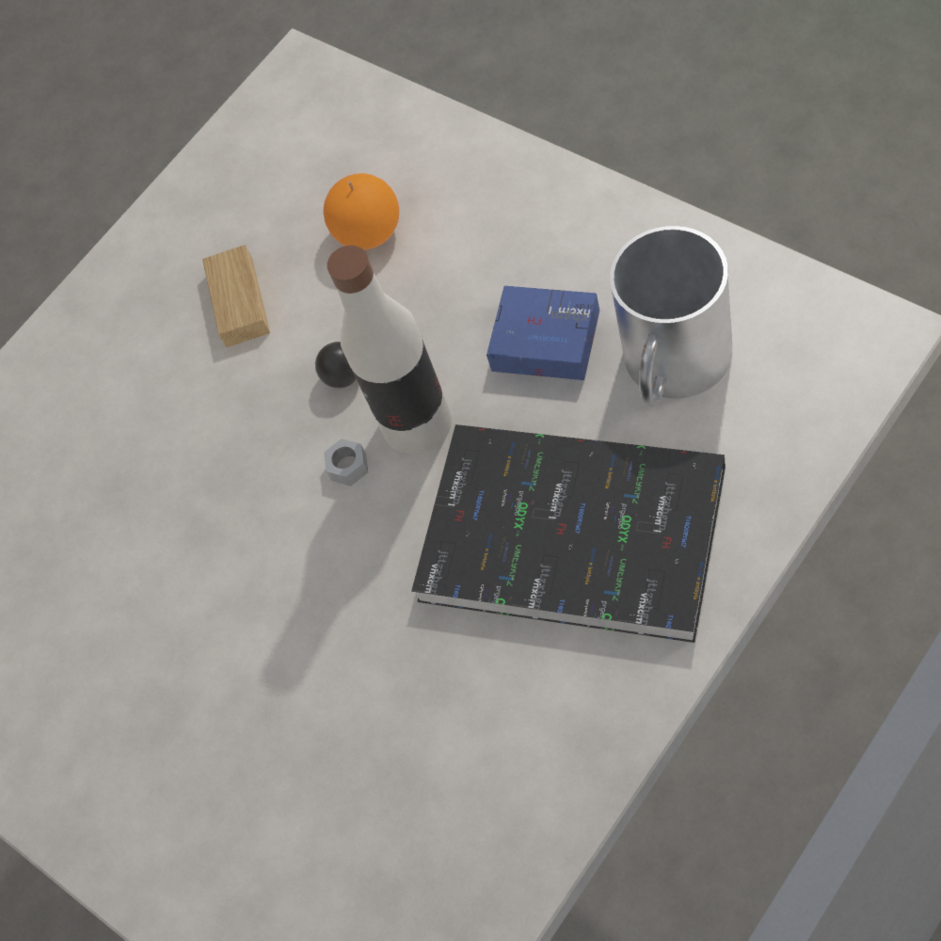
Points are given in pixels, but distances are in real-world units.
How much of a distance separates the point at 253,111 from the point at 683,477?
599mm

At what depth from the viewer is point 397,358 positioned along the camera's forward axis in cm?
114.8

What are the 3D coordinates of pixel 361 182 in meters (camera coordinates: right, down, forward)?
(-0.096, -0.254, 1.338)

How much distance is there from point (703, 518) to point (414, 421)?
243mm

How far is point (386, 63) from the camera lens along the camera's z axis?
8.648 feet

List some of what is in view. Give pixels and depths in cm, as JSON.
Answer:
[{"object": "box", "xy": [543, 332], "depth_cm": 126.9}, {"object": "nut", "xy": [342, 453], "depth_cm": 127.2}]

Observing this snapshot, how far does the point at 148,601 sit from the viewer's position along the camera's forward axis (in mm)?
1249

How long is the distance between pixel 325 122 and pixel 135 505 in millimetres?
426

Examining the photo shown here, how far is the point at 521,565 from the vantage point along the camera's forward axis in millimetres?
1178

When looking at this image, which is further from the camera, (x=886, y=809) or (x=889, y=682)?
(x=889, y=682)

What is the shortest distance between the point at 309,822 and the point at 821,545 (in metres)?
1.12

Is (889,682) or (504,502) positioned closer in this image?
(504,502)

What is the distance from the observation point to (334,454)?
1.27 m

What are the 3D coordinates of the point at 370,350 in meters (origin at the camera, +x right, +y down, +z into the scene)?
(-0.075, -0.090, 1.139)

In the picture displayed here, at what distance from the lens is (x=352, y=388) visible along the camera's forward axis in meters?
1.31

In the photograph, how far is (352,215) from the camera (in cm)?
132.9

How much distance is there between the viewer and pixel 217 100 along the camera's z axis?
266.9 centimetres

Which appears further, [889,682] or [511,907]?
[889,682]
